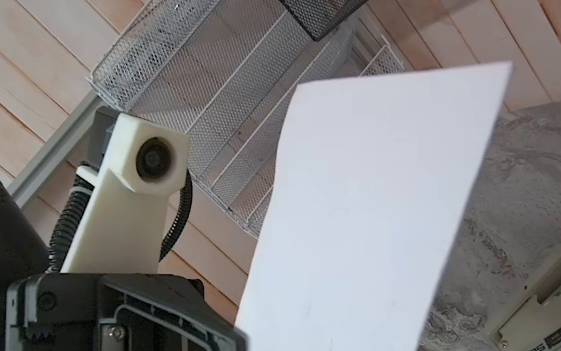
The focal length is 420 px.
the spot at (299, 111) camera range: 144 mm
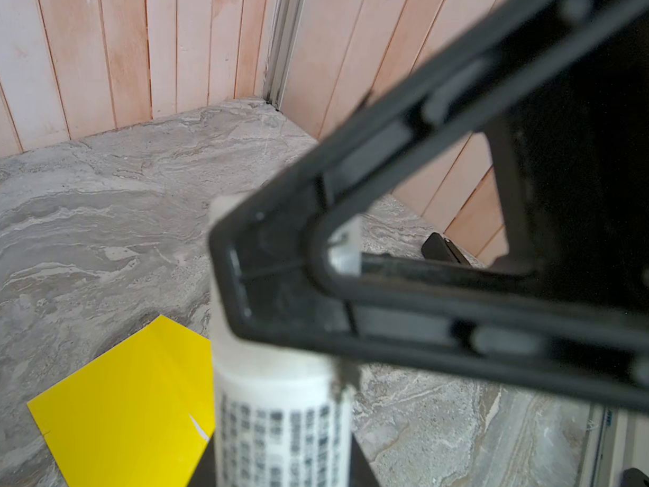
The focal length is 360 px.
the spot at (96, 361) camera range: 303 mm
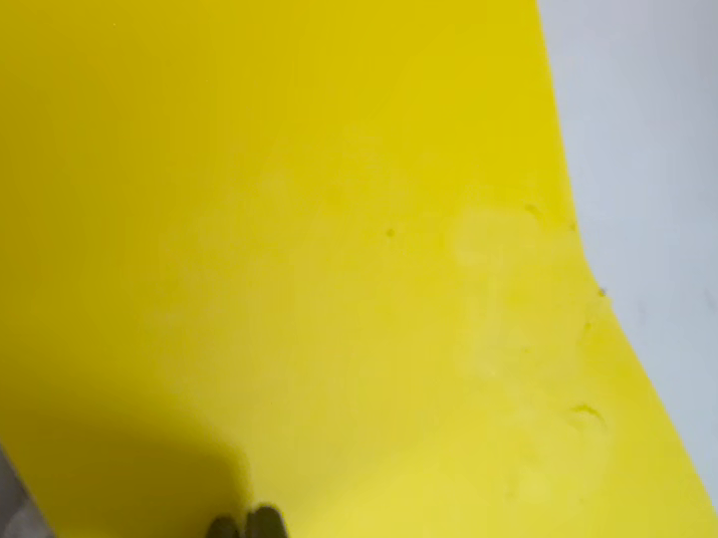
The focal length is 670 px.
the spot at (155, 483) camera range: 94 mm
